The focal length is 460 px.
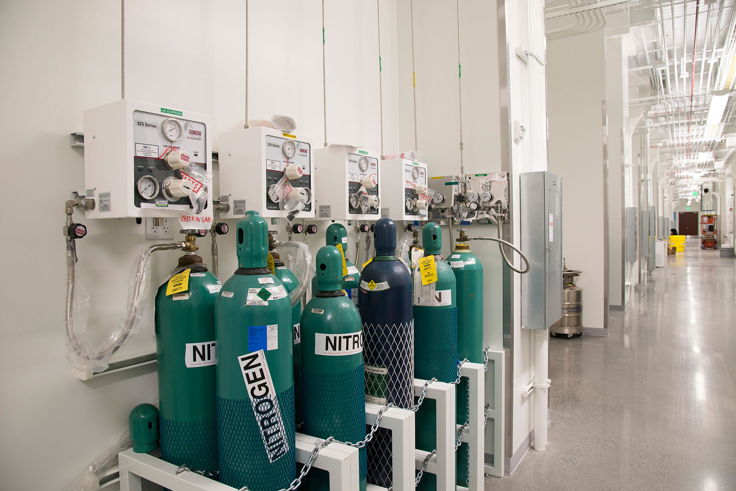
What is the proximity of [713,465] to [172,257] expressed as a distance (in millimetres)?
2970

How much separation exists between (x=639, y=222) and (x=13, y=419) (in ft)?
33.1

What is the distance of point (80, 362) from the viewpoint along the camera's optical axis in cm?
122

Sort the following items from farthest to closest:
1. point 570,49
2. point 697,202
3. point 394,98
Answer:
1. point 697,202
2. point 570,49
3. point 394,98

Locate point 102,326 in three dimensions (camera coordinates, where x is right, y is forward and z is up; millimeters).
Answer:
(-778, 1345, -238)

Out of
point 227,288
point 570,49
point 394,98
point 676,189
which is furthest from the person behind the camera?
point 676,189

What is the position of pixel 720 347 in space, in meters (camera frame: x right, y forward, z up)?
(3.74, 4.86, -1.08)

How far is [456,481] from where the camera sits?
2.14 meters

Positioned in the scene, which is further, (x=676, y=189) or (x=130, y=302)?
(x=676, y=189)

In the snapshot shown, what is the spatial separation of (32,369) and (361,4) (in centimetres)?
227

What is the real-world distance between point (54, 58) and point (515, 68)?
216 centimetres

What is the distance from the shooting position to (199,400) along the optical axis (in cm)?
125

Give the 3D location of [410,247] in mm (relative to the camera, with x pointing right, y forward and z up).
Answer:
(225, 2416, -13)

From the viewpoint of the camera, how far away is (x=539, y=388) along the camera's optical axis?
276cm

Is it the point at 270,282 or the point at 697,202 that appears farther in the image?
the point at 697,202

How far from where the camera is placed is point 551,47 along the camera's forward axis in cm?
527

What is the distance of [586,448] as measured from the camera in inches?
108

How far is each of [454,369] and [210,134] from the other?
4.44 feet

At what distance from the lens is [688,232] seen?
2823 centimetres

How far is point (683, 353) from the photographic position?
184 inches

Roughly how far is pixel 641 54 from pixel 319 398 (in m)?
7.70

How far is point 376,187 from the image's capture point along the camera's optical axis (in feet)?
7.01

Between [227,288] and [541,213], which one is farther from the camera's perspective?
[541,213]
